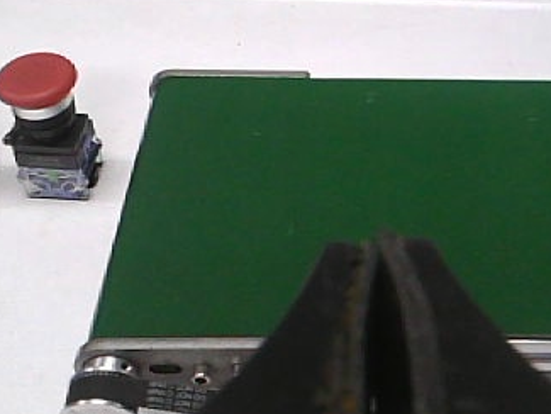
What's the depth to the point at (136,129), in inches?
Looks like 19.6 in.
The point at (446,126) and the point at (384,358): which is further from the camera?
The point at (446,126) sits farther back.
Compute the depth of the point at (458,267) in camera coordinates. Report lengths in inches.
It's about 13.4 in away.
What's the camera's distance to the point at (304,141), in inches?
Its depth is about 15.3 in.
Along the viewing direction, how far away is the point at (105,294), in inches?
Depth: 13.4 in.
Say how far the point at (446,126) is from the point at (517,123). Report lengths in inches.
Best guess: 1.4 in.
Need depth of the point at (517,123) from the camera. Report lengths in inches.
Approximately 15.4 in.
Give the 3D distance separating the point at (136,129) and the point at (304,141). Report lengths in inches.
It's about 5.7 in.
